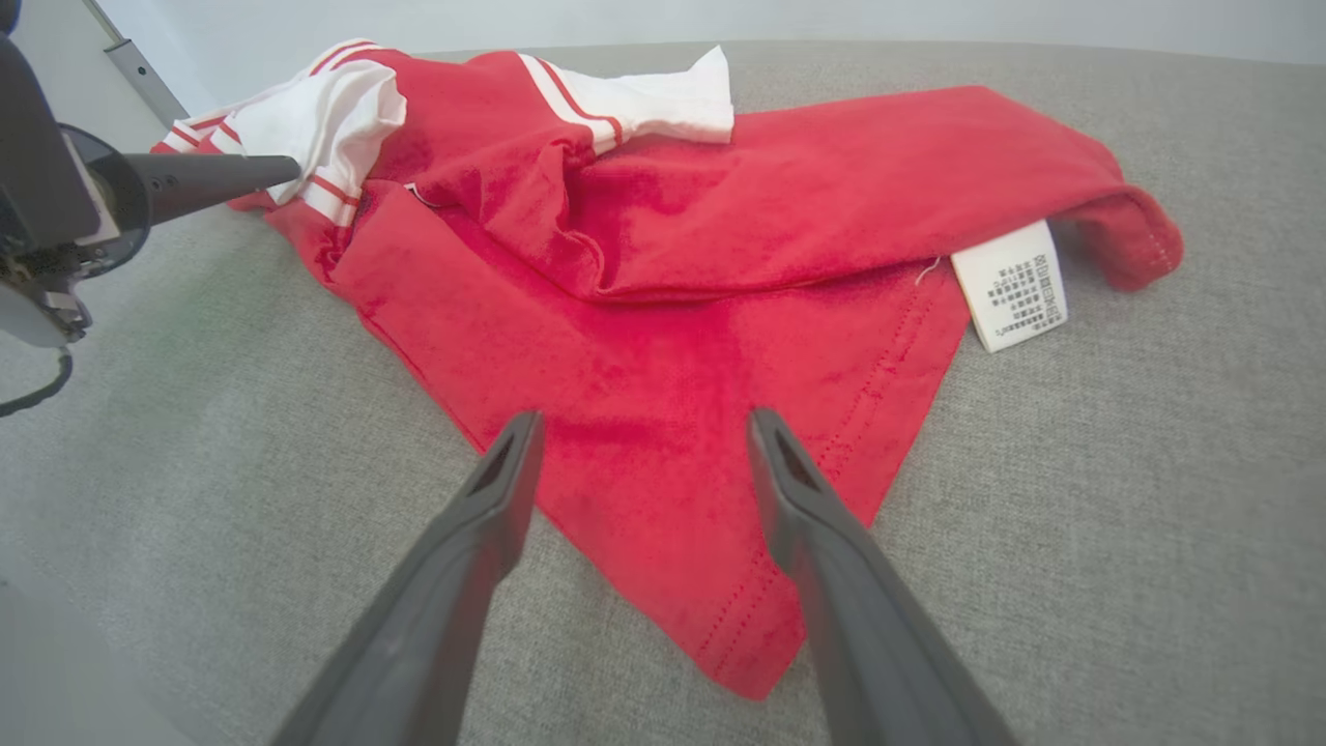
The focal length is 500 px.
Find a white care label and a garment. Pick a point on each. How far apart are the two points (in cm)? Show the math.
White care label: pixel (1014, 282), depth ≈ 14.5 cm
Garment: pixel (672, 280), depth ≈ 16.1 cm
Difference in the image plane ≈ 9.9 cm
Depth difference = 16.1 − 14.5 = 1.6 cm
Total distance = √(difference in the image plane² + depth difference²) = √(9.9² + 1.6²) = 10.0 cm
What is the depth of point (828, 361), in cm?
14.4
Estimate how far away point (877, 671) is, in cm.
5.9
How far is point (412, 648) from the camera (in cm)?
6.1
